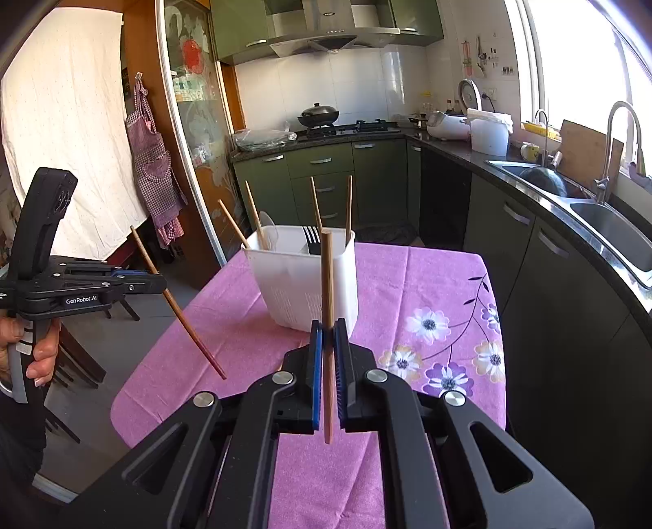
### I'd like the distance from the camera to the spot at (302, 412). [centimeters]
6.9cm

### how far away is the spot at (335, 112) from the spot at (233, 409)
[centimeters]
199.0cm

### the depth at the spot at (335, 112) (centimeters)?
163.6cm

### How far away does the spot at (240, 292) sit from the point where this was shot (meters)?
0.497m

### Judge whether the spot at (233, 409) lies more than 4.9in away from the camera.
no

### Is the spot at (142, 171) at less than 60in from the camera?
yes

